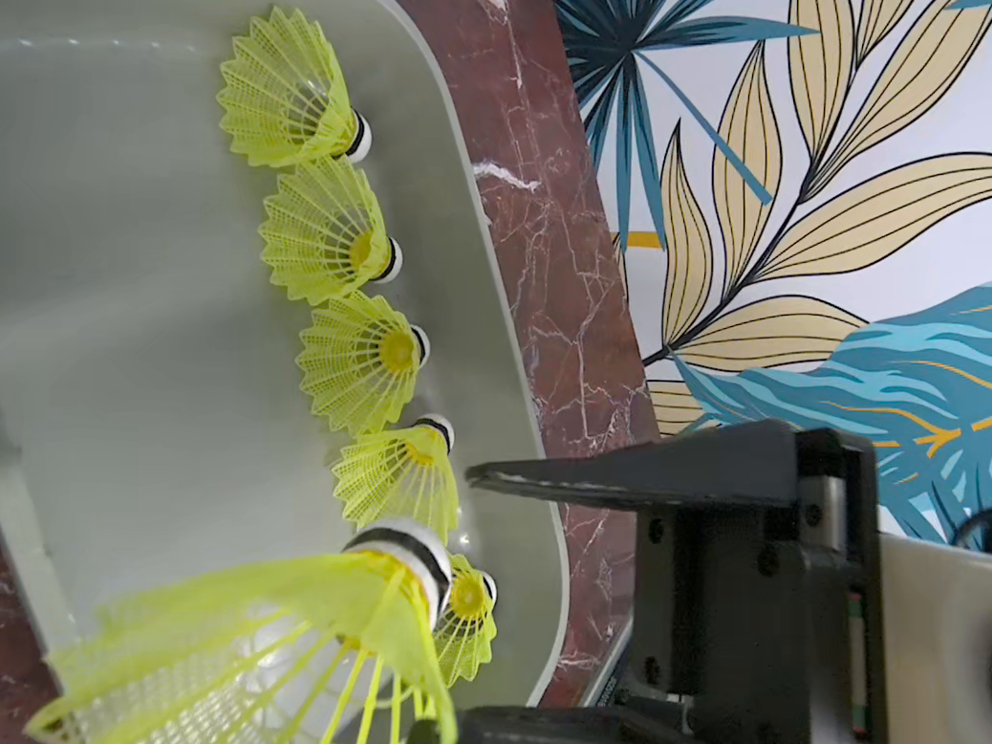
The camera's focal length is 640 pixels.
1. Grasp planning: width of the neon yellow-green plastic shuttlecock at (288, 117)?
about 6.2 cm
